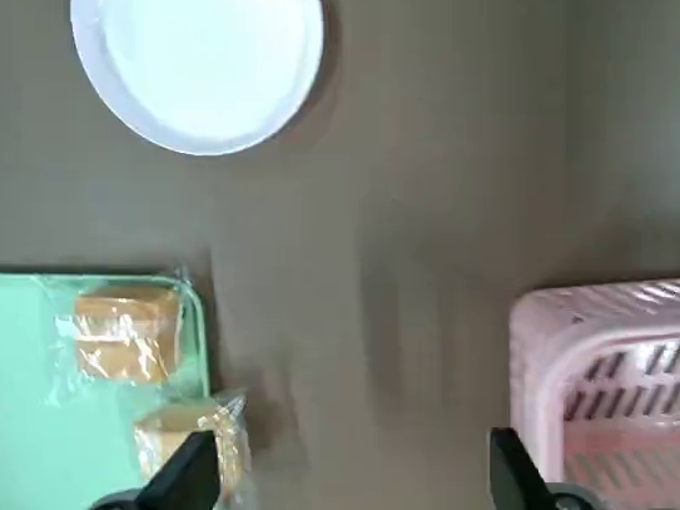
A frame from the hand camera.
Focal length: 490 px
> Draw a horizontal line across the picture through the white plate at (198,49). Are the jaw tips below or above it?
In the picture, the jaw tips are below the white plate at (198,49).
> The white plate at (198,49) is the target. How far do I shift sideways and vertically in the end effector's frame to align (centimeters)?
Shift 13.8 cm left and 19.5 cm up.
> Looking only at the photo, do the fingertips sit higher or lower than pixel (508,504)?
In the photo, the fingertips appear higher than pixel (508,504).
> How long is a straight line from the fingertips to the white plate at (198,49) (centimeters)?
Close to 34.2 cm.
